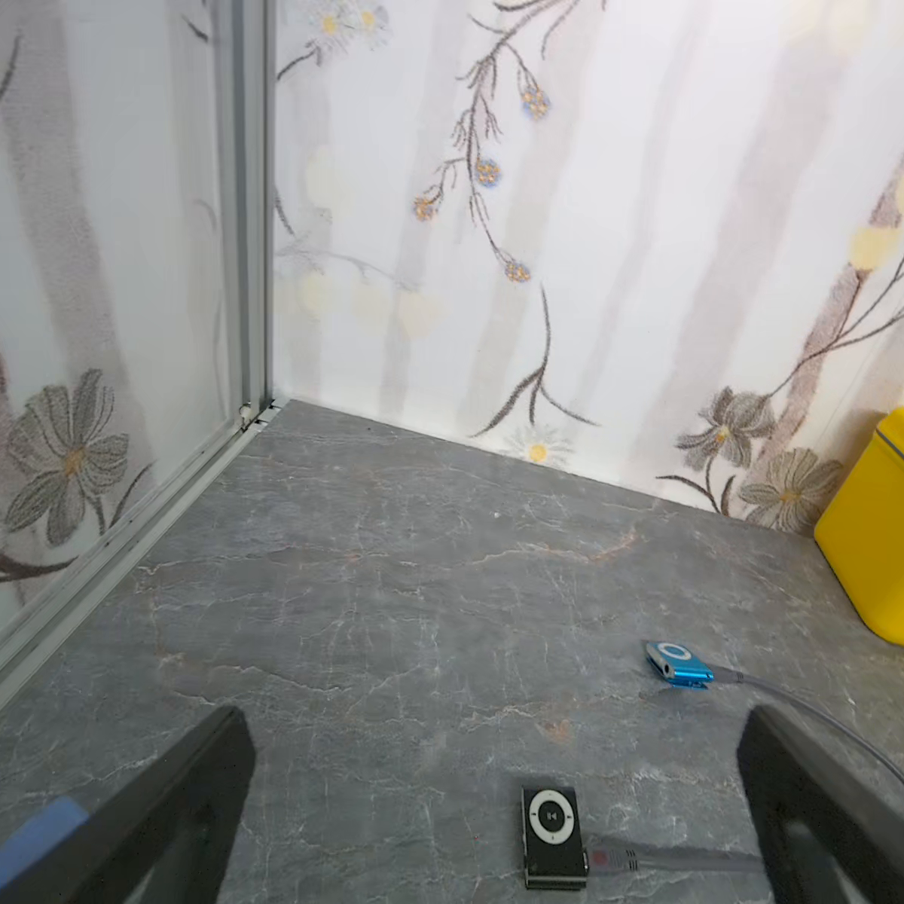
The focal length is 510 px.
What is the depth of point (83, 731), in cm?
24.6
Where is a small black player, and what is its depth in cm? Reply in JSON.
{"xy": [554, 858], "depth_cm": 24.1}
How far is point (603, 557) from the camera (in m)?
0.443
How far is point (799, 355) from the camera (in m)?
0.500
